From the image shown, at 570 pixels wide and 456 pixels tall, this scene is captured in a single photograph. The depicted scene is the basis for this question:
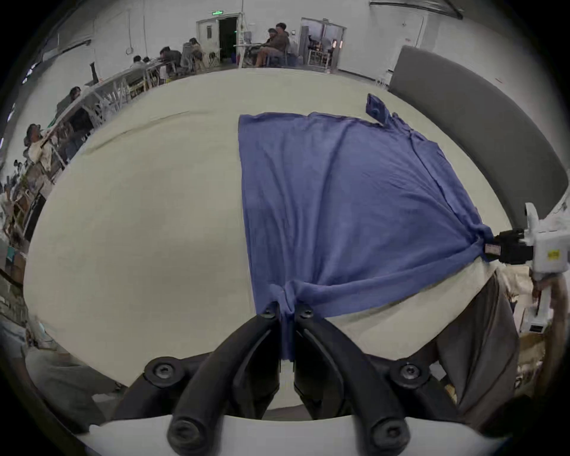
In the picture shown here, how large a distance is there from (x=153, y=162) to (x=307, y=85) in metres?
0.642

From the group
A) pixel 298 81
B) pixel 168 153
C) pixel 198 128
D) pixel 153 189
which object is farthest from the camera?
pixel 298 81

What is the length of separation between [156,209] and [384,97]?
1174 mm

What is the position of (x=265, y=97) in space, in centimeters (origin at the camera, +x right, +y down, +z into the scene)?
(-5.9, -38.6, 39.9)

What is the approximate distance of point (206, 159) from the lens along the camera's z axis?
0.773 ft

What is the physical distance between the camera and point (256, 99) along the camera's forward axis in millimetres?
383

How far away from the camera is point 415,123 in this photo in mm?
498

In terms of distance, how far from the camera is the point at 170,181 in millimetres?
210

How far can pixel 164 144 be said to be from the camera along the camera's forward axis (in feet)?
0.836

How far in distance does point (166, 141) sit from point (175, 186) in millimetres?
151

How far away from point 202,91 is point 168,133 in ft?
1.146

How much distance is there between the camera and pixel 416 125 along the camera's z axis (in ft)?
1.603

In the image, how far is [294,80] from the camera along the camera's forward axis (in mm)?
583

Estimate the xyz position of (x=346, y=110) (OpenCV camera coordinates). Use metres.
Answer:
(0.182, -0.348, 0.400)

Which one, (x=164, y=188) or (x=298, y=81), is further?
(x=298, y=81)

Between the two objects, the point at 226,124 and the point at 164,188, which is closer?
the point at 164,188

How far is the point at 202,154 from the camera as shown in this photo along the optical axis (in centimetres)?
23.9

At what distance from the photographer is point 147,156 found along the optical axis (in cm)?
23.6

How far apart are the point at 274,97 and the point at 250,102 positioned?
0.268 feet

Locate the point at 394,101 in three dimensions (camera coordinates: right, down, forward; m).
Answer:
(0.648, -0.756, 0.680)

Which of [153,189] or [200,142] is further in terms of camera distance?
[200,142]

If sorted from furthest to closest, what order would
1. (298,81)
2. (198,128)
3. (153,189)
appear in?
(298,81), (198,128), (153,189)

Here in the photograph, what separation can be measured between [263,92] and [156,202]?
47.7cm
